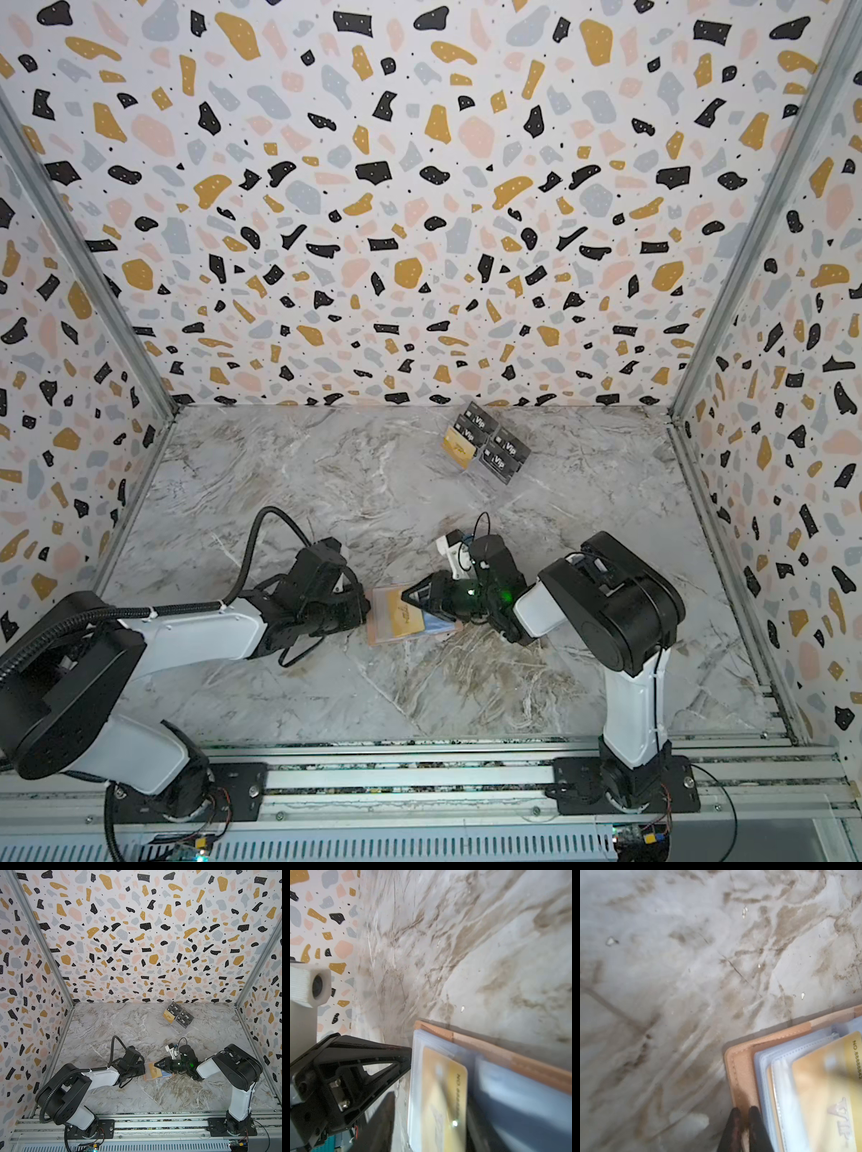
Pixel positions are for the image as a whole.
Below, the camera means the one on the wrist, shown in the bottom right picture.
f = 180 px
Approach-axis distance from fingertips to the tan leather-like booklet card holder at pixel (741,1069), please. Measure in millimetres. 14
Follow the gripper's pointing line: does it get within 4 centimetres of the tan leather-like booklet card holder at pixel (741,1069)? yes
